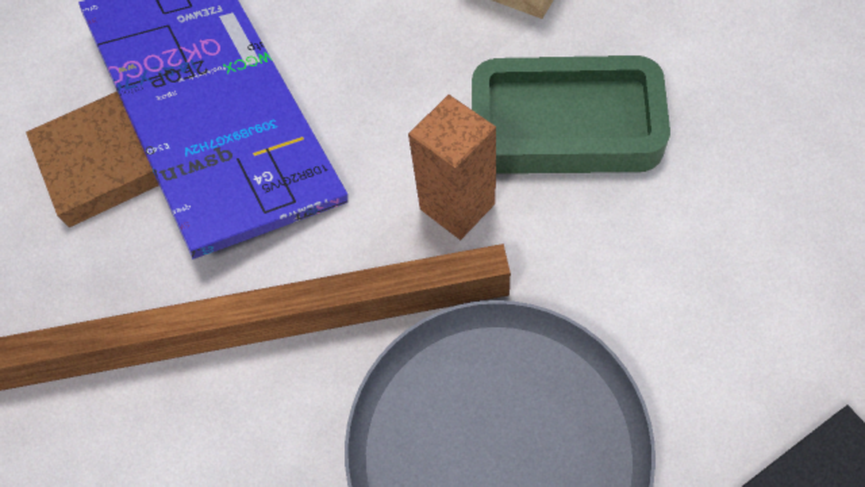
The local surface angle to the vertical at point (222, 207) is 78 deg.
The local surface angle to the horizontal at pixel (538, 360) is 0 deg.
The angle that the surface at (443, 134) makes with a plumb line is 90 deg.
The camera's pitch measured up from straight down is 26 deg.
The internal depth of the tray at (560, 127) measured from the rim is 0.8 centimeters.
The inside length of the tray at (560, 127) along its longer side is 6.9 centimeters.
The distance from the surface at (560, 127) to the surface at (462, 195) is 7.1 centimeters.
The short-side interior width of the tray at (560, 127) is 3.6 centimeters.
